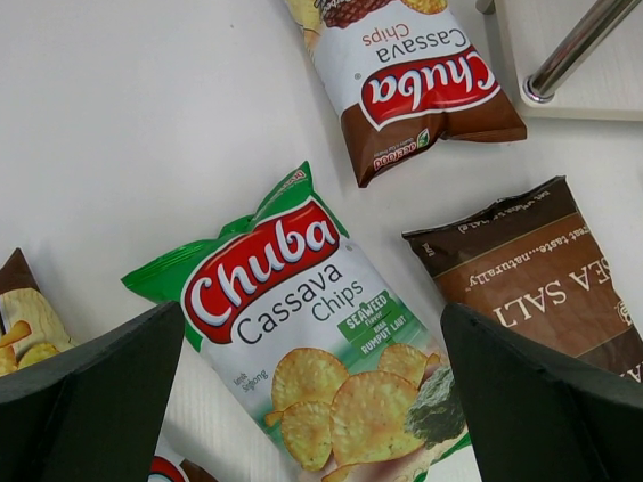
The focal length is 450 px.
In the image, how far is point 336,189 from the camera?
0.428 m

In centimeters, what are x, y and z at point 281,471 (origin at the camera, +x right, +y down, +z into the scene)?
(-3.2, 18.5, 34.8)

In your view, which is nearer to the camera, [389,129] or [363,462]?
[363,462]

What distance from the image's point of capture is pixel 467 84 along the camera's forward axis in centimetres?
39.3

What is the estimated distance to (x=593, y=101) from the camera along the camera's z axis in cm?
41.3

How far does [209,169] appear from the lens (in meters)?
0.421

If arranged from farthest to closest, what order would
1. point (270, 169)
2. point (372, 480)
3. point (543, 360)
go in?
point (270, 169), point (372, 480), point (543, 360)

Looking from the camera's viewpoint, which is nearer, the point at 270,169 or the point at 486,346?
the point at 486,346

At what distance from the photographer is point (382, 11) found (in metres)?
0.403

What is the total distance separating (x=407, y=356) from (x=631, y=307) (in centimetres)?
26.3

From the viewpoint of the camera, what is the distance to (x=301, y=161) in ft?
1.421

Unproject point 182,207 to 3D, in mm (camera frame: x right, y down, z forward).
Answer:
(-126, -30, 407)

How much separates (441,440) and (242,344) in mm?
153

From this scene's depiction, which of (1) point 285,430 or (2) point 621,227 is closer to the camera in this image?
(1) point 285,430

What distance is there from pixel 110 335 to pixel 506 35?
0.452 meters

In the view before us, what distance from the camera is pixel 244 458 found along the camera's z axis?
0.348 m

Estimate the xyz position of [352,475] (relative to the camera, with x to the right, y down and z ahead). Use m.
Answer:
(0.021, 0.156, 0.288)

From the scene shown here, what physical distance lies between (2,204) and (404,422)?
1.262 feet

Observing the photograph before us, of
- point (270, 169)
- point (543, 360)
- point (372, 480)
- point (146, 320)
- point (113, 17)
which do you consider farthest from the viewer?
point (113, 17)

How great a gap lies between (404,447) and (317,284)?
12.5 cm

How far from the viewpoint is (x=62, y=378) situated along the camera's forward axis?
82 millimetres

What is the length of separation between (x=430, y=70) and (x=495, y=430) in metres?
0.346

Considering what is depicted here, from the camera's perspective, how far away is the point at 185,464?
0.307 m
